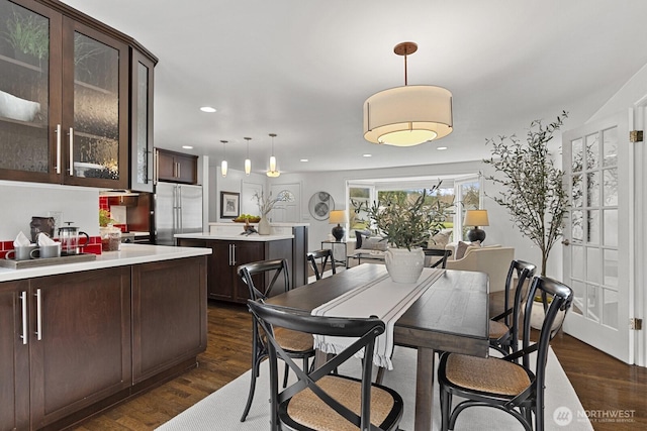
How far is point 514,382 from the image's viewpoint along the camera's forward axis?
1487 millimetres

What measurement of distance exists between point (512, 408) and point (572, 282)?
8.76 ft

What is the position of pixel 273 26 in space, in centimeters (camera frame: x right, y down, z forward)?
(-31, -116, 208)

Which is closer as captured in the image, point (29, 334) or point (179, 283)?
point (29, 334)

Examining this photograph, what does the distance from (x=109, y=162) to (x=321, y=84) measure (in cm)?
177

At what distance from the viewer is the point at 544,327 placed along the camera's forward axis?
145 centimetres

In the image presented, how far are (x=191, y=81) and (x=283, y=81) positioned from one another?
2.61 ft

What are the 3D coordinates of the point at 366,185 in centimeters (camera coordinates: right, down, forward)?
(115, -81, 912)

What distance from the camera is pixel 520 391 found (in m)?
1.43

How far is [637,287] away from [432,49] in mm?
2510

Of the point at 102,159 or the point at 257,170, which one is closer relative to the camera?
the point at 102,159

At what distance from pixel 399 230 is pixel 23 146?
217 centimetres

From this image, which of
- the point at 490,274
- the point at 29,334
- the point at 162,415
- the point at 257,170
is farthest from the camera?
the point at 257,170

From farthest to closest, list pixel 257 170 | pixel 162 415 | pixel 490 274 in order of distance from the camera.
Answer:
pixel 257 170 → pixel 490 274 → pixel 162 415

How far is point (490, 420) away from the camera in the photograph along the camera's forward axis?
77.0 inches

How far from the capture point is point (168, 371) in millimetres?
2451

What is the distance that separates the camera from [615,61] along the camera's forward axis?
2533mm

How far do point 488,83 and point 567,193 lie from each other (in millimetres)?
1546

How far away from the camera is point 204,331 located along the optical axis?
2723 mm

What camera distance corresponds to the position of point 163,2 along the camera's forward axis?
1.85m

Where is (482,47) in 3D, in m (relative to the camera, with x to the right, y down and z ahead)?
(1.08, -1.14, 2.31)

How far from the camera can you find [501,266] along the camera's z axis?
15.1 ft

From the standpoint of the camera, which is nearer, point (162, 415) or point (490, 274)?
point (162, 415)
